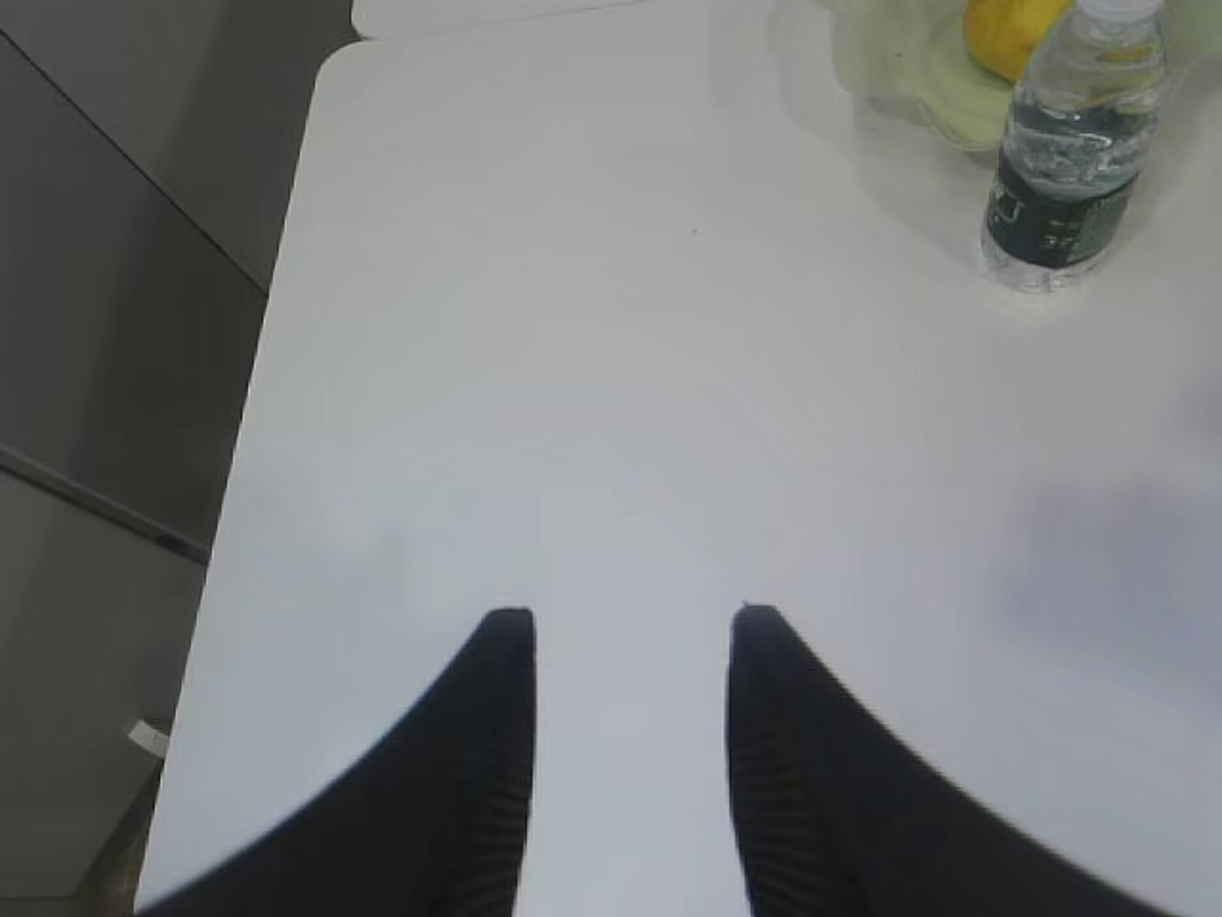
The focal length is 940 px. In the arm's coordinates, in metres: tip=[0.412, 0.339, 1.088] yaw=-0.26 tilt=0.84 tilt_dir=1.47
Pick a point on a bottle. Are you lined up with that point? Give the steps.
Bottle: at (1093, 86)
Where the gripper would land if lowered vertically: (753, 830)
Gap right in the image ~ 0.155 m
Gap up in the image ~ 0.262 m
Image right, in the arm's axes = (cos(yaw), sin(yaw)) = (cos(-0.26), sin(-0.26)) = (0.966, -0.257)
Image up, in the arm's axes = (-sin(yaw), cos(yaw)) = (0.257, 0.966)
Move = gap right * image right + gap up * image up = 0.155 * (0.966, -0.257) + 0.262 * (0.257, 0.966) = (0.217, 0.213) m
Target = tip + move = (0.412, 0.339) + (0.217, 0.213) = (0.629, 0.552) m
Length of the move = sqrt(0.217**2 + 0.213**2) = 0.304 m
Lined up (within 0.02 m)? 0.304 >= 0.02, so no
